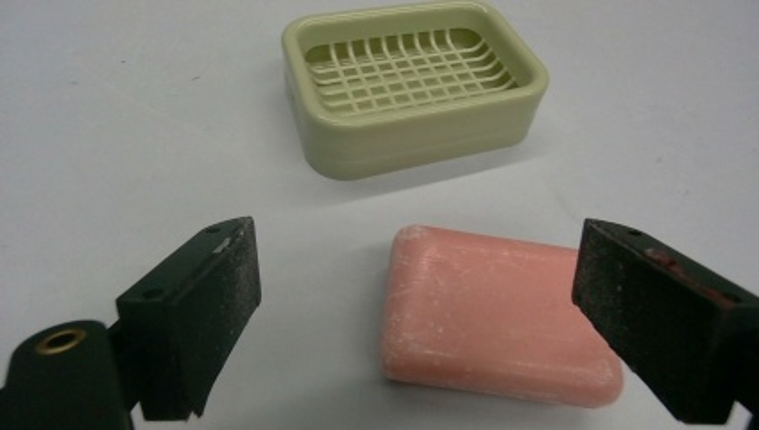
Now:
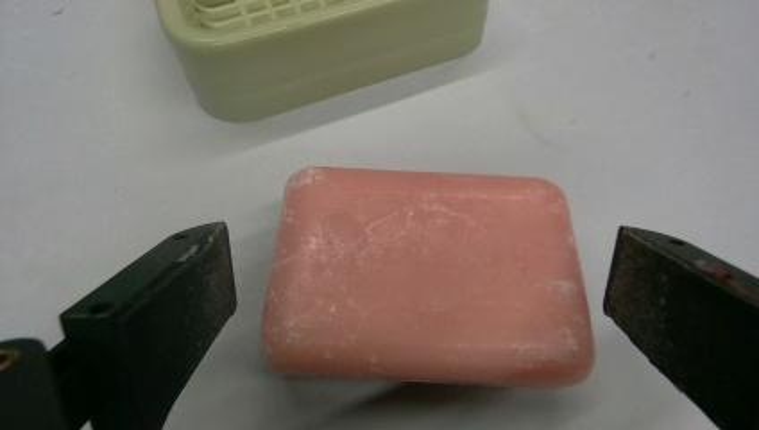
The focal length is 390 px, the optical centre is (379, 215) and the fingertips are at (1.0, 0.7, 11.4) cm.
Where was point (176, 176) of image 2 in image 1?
[290, 218]
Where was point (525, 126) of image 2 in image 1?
[562, 206]
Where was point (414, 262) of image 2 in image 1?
[497, 301]
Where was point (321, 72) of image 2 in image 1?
[407, 150]
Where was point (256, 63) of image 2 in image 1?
[365, 141]
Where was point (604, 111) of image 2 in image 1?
[621, 200]
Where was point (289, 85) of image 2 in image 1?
[382, 157]
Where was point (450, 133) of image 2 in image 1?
[504, 206]
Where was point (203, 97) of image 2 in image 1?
[314, 158]
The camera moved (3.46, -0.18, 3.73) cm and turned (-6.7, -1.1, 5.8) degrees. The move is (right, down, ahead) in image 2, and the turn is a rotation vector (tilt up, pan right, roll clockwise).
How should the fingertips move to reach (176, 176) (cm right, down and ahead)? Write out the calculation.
Match in image 1: (290, 218)
Lens distortion: small
Corrected for the turn = (290, 218) rotated by (6.7, 1.1, -5.8) degrees = (296, 181)
Parallax in x = 296 − 176 = 120 px
Pixels from centre = 296 − 379 = -83 px
Depth = (focal length × move right − pixels from centre × move ahead) ÷ parallax = (390 × 3.46 − (-83) × 3.73) ÷ 120 = (1349.4 − (-309.59)) ÷ 120 = 1658.99 ÷ 120 = 13.8 cm
Right of the camera = (x − centre x) × depth ÷ focal length = (176 − 379) × 13.8 ÷ 390 = -7.2 cm
Down from the camera = (y − centre y) × depth ÷ focal length = (176 − 215) × 13.8 ÷ 390 = -1.4 cm
Offset = (right, down, depth) − fingertips = (-7.2, -1.4, 13.8) − (1.0, 0.7, 11.4) = (-8.2, -2.1, 2.4) cm
Would the fingertips close on that exact spot? no
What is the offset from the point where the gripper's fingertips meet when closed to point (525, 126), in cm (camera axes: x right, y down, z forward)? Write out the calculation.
Match in image 1: (562, 206)
Lens distortion: small
Corrected for the turn = (562, 206) rotated by (6.7, 1.1, -5.8) degrees = (569, 140)
Parallax in x = 569 − 525 = 44 px
Pixels from centre = 569 − 379 = 190 px
Depth = (focal length × move right − pixels from centre × move ahead) ÷ parallax = (390 × 3.46 − 190 × 3.73) ÷ 44 = (1349.4 − 708.7) ÷ 44 = 640.7 ÷ 44 = 14.6 cm
Right of the camera = (x − centre x) × depth ÷ focal length = (525 − 379) × 14.6 ÷ 390 = 5.5 cm
Down from the camera = (y − centre y) × depth ÷ focal length = (126 − 215) × 14.6 ÷ 390 = -3.3 cm
Offset = (right, down, depth) − fingertips = (5.5, -3.3, 14.6) − (1.0, 0.7, 11.4) = (4.5, -4.0, 3.2) cm
Would the fingertips close on that exact spot? no
